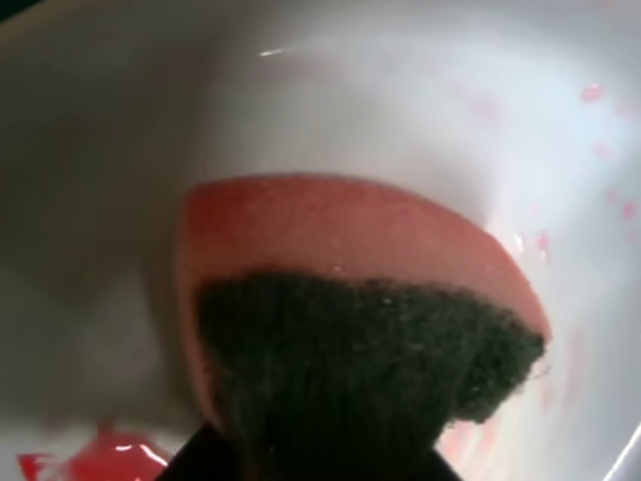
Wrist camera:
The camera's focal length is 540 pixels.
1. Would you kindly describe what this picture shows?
A reddish-orange sponge with a dark green scouring side is seen up close against a glossy white surface with red smears and spots on it.
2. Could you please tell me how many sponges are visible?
One sponge.
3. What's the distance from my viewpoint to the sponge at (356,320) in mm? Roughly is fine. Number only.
71
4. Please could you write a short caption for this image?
A two-layered sponge on a white surface marked with red smears.
